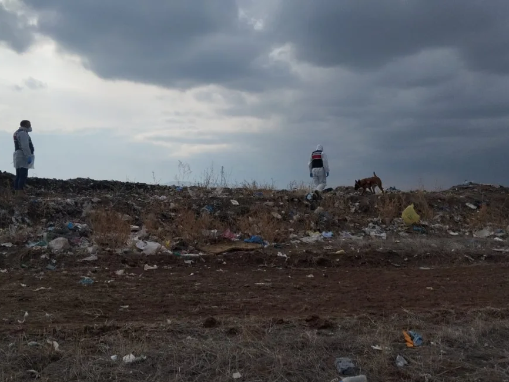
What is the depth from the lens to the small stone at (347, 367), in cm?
273.2
